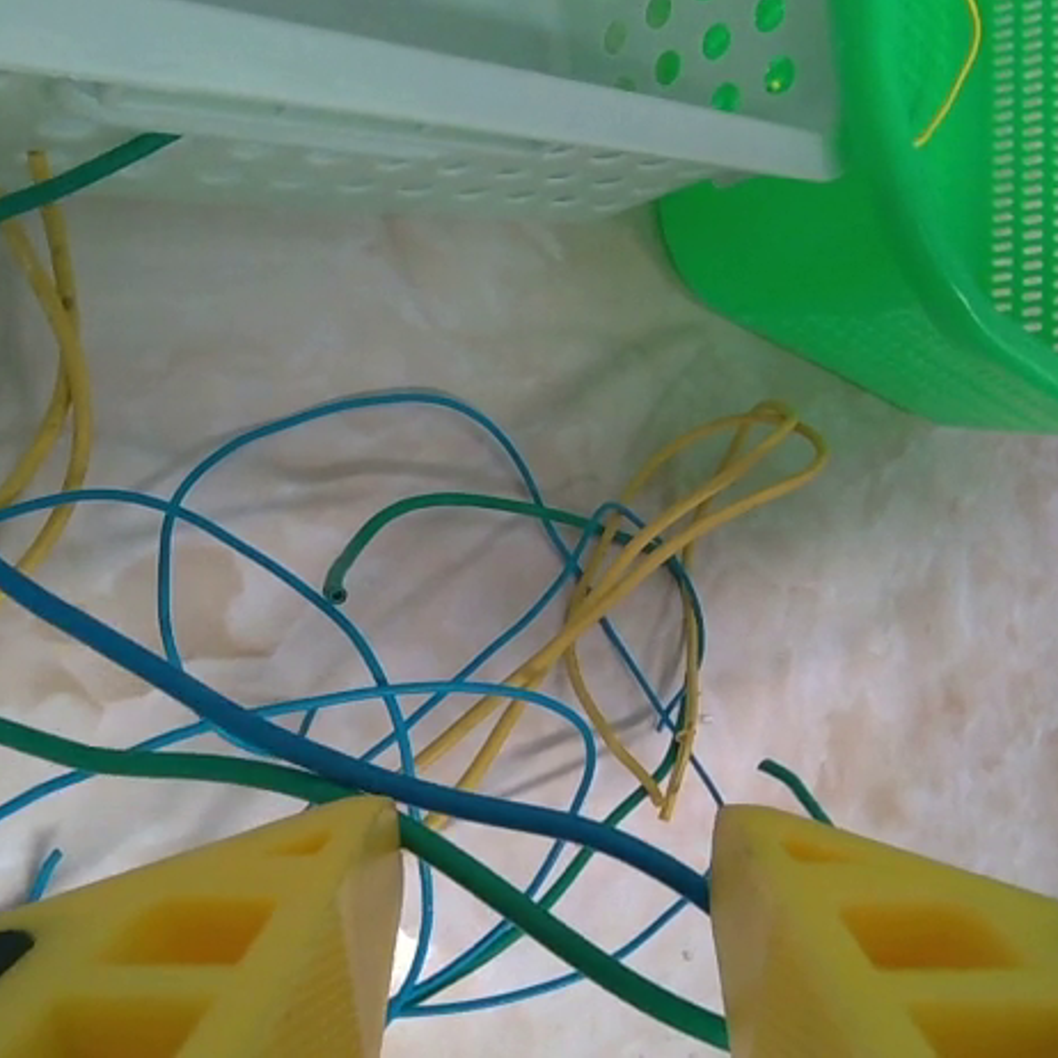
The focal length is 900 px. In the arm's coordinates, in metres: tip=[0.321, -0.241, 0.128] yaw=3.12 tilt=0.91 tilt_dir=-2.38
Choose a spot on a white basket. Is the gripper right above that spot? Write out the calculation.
White basket: pixel (482, 85)
Spot straight below the gripper: (171, 747)
Error right in the picture: about 0.009 m
Error up in the picture: about 0.103 m
Picture right, in the arm's axes = (cos(yaw), sin(yaw)) = (cos(3.12), sin(3.12)) = (-1.000, 0.022)
Picture up, in the arm's axes = (-sin(yaw), cos(yaw)) = (-0.022, -1.000)
Move = error right * picture right + error up * picture up = 0.009 * (-1.000, 0.022) + 0.103 * (-0.022, -1.000) = (-0.011, -0.103) m
New position = tip + move = (0.321, -0.241) + (-0.011, -0.103) = (0.310, -0.344) m
Distance to move = sqrt((-0.011)^2 + (-0.103)^2) = 0.104 m
Lined up (within 0.02 m)? 0.104 >= 0.02, so no
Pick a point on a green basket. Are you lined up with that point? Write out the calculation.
Green basket: pixel (1027, 273)
Spot straight below the gripper: (171, 747)
Error right in the picture: about 0.337 m
Error up in the picture: about 0.180 m
Picture right, in the arm's axes = (cos(yaw), sin(yaw)) = (cos(3.12), sin(3.12)) = (-1.000, 0.022)
Picture up, in the arm's axes = (-sin(yaw), cos(yaw)) = (-0.022, -1.000)
Move = error right * picture right + error up * picture up = 0.337 * (-1.000, 0.022) + 0.180 * (-0.022, -1.000) = (-0.341, -0.173) m
New position = tip + move = (0.321, -0.241) + (-0.341, -0.173) = (-0.020, -0.414) m
Distance to move = sqrt((-0.341)^2 + (-0.173)^2) = 0.382 m
Lined up (within 0.02 m)? 0.382 >= 0.02, so no
